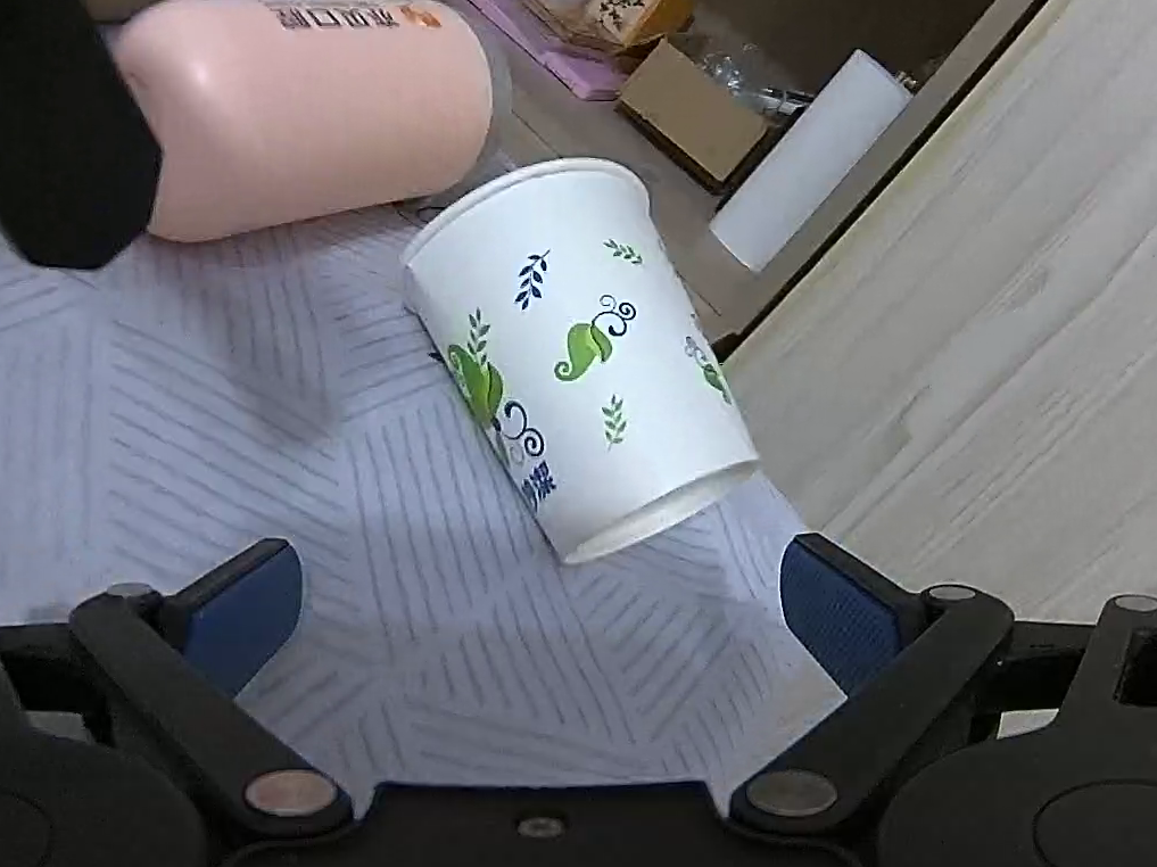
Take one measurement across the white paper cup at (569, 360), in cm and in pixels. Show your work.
True span ≈ 5.8 cm
Opposite edges: (473, 410), (687, 300)
Apparent span = √((687 - 473)² + (410 - 300)²) = 241 px
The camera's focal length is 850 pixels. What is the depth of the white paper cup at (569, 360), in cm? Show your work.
Depth = focal length × true span / apparent span = 850 × 5.8 / 241 = 20.5 cm
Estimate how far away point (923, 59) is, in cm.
68.6
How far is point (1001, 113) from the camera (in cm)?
38.5
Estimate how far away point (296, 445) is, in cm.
18.7
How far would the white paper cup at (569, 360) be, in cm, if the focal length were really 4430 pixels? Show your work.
Depth = focal length × true span / apparent span = 4430 × 5.8 / 241 = 106.6 cm
